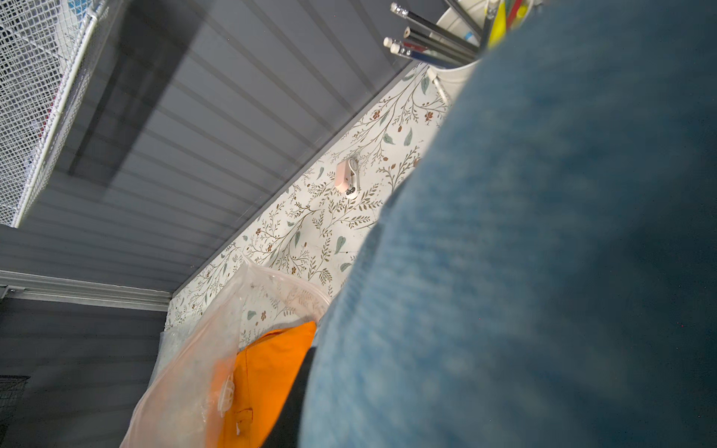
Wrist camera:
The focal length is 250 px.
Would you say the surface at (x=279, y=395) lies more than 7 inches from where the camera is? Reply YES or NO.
YES
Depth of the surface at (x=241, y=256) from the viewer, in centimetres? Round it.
61 centimetres
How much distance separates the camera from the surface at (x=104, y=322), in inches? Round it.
29 inches
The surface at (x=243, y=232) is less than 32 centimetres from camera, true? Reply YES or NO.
NO
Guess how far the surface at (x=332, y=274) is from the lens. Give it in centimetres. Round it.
41 centimetres
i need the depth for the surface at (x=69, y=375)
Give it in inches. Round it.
25 inches
